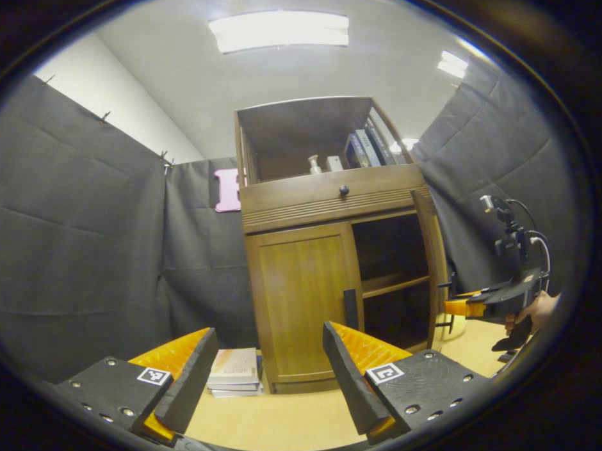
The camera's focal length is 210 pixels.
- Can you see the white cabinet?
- No.
